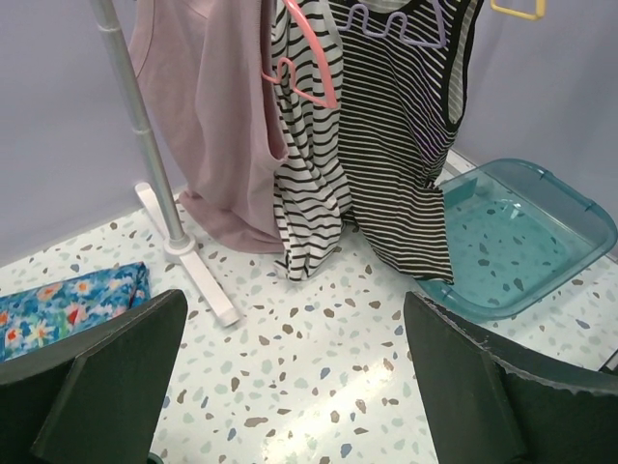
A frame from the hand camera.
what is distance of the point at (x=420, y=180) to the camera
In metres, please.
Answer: Roughly 0.600 m from the viewpoint.
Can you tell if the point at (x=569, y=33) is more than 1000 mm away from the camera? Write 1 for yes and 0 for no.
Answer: 0
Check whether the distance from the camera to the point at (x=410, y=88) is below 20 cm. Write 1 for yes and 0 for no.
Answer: 0
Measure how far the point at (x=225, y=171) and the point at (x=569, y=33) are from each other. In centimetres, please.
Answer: 62.7 cm
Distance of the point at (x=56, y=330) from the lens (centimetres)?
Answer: Maybe 54.0 cm.
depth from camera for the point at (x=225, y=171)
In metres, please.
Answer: The camera is 0.554 m from the point at (x=225, y=171).
